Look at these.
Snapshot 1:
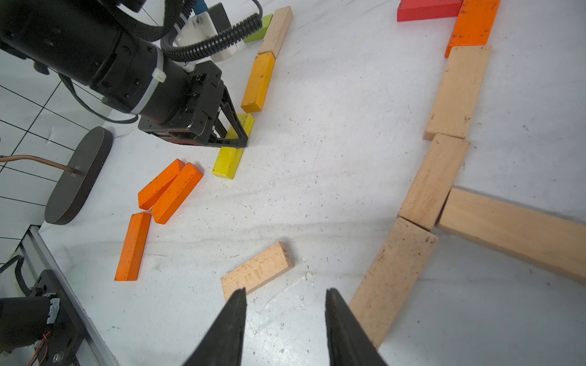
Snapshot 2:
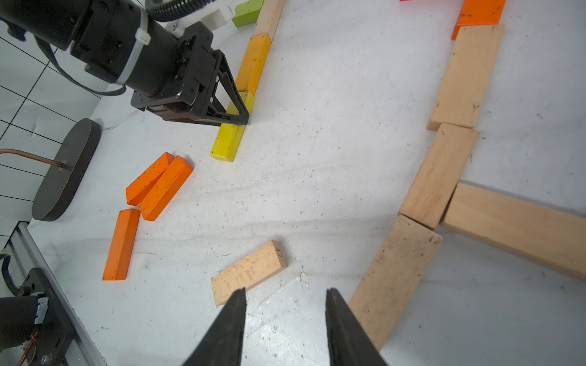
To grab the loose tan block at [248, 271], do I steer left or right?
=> left
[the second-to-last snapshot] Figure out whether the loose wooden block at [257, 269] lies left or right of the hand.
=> left
